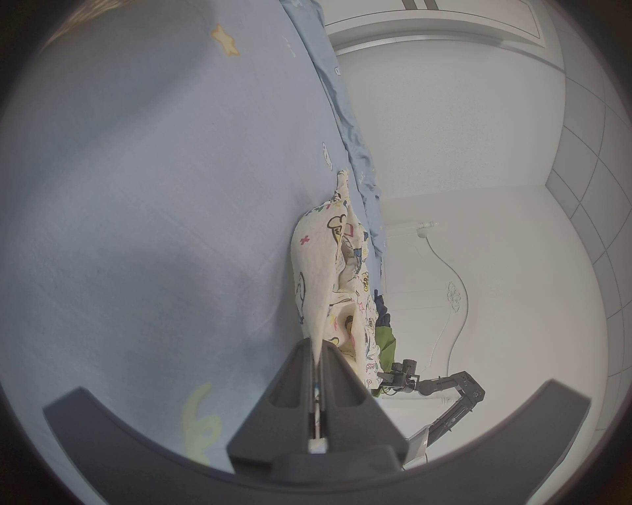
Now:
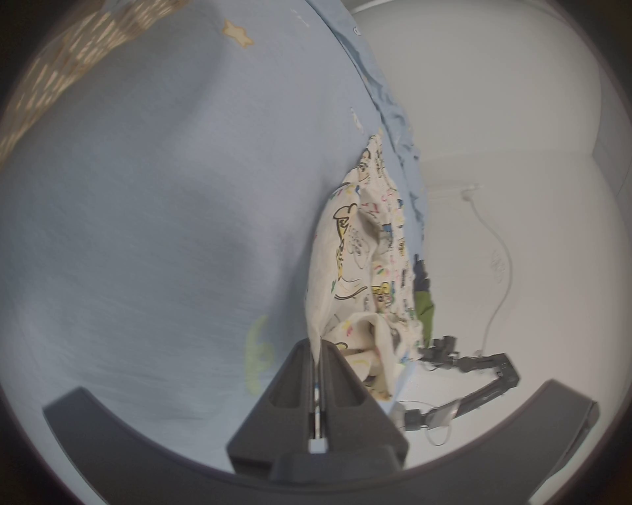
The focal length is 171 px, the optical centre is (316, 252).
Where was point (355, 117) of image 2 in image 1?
[326, 152]
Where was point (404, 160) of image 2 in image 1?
[366, 199]
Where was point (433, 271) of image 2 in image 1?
[390, 305]
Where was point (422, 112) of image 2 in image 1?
[385, 156]
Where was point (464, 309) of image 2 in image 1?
[425, 340]
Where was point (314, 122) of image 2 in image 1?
[286, 147]
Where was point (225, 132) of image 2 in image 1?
[180, 135]
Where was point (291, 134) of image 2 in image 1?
[259, 155]
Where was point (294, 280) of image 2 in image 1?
[248, 334]
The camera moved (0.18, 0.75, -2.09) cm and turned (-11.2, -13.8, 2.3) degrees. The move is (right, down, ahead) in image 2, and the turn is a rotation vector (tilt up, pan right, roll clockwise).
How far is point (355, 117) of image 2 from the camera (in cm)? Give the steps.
Same point in image 1: (326, 152)
Lens distortion: too large to triangulate
Depth by eye ≈ 24.3 cm
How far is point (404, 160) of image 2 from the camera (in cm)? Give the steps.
Same point in image 1: (366, 199)
Lens distortion: too large to triangulate
Depth by eye ≈ 57.5 cm
